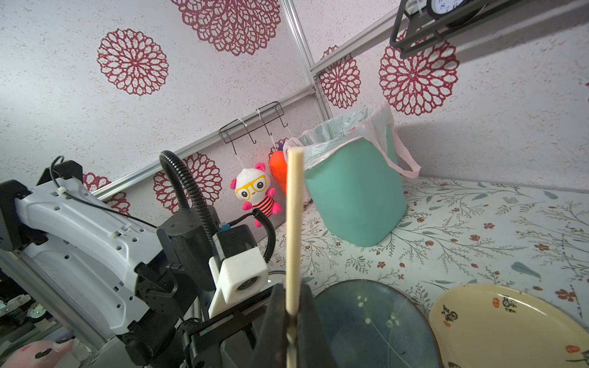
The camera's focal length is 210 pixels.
What's the camera's distance to point column 506, row 194?
[A] 442 mm
[B] 649 mm
Answer: A
What is the Euclidean distance between point column 452, row 239 and point column 408, row 346?
[A] 321 mm
[B] 226 mm
Answer: B
what depth is point column 452, row 239 at
[A] 211 mm
[B] 408 mm
[C] 109 mm
[D] 789 mm
Answer: B
How far is point column 506, row 194 away from point column 509, row 231?
[A] 51 mm
[B] 112 mm
[C] 245 mm
Answer: B
Estimate how far from the lens point column 408, row 346 is.
[A] 150 mm
[B] 285 mm
Answer: B
